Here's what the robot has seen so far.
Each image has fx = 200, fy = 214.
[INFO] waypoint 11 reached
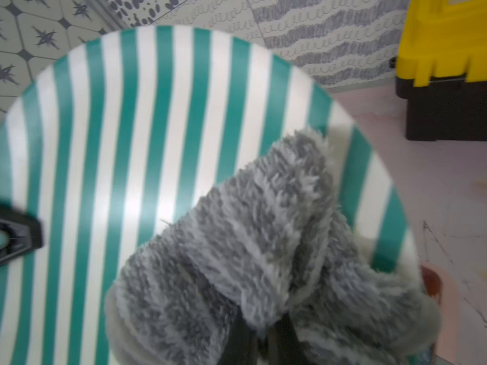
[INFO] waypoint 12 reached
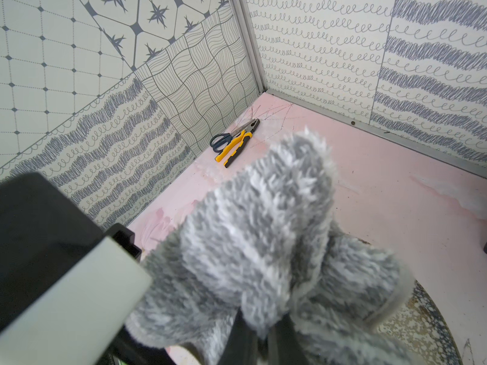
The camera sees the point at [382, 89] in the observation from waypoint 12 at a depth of 0.430m.
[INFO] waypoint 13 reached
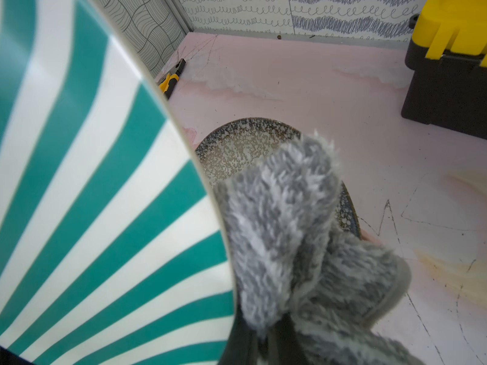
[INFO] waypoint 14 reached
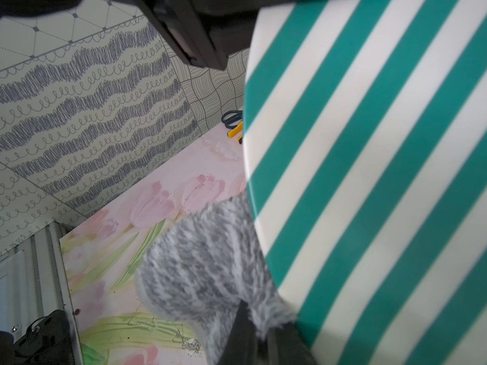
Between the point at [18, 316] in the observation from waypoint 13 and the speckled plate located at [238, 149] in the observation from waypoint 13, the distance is 0.247m.
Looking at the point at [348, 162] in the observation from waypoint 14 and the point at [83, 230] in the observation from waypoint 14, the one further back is the point at [83, 230] in the observation from waypoint 14.
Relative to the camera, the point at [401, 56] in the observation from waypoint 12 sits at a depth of 0.359m.
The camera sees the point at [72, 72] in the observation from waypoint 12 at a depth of 0.420m.
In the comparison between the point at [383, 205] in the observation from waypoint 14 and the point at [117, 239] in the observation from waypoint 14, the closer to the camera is the point at [383, 205] in the observation from waypoint 14.
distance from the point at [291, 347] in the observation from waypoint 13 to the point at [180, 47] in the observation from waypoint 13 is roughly 0.754m
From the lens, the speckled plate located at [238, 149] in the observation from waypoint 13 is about 0.307m away.
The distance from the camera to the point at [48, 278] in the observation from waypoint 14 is 0.408m.
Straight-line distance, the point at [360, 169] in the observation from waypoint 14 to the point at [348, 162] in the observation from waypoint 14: 0.004m.
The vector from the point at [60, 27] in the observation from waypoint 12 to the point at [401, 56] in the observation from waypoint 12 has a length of 0.623m.
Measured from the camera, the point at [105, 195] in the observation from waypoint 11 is 0.121m away.
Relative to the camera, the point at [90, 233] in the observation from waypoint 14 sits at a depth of 0.449m.
